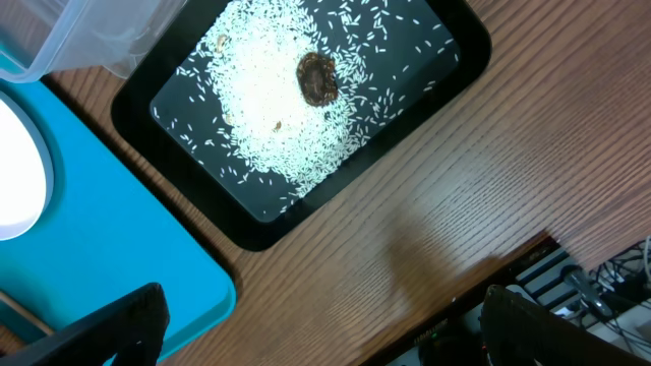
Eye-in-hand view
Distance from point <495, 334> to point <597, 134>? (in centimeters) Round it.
29

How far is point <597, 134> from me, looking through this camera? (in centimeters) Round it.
29

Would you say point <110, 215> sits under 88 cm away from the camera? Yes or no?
Yes

